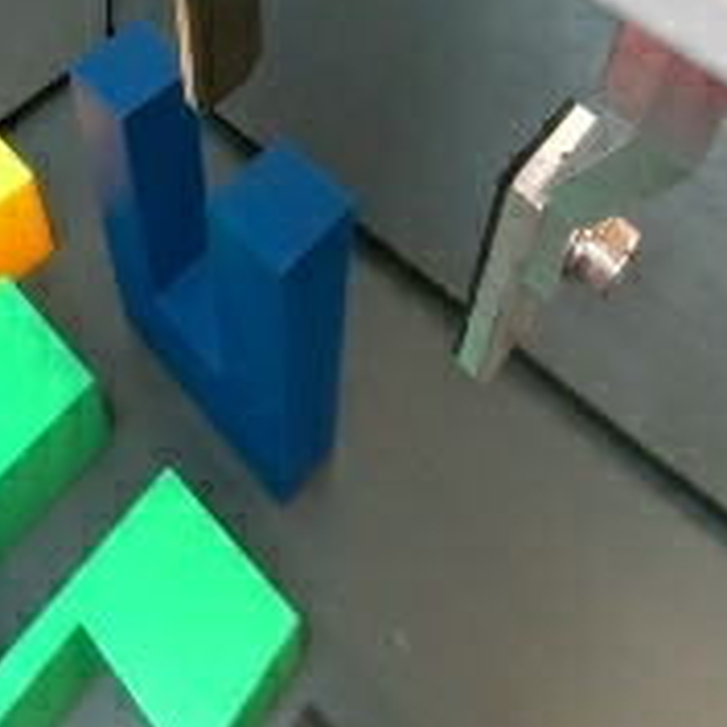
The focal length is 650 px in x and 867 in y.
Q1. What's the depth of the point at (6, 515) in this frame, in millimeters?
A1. 218

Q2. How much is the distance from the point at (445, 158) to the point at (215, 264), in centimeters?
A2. 13.7

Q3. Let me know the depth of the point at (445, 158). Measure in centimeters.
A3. 29.0

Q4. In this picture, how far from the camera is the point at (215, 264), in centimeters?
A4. 18.9

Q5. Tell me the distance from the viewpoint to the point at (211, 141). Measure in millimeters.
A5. 335

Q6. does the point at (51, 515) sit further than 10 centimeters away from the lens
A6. yes

